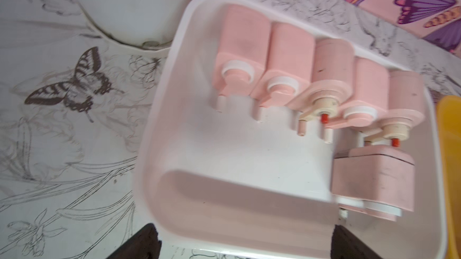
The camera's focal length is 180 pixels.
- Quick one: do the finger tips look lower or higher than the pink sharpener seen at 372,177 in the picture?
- lower
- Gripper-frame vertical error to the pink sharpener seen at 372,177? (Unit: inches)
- 1.8 inches down
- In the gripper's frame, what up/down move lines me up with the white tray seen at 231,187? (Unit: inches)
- 2.8 inches down
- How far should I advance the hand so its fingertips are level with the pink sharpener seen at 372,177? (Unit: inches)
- about 3.8 inches
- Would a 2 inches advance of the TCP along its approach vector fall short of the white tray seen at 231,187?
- yes
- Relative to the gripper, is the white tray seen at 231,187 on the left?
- yes
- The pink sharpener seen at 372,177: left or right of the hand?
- right
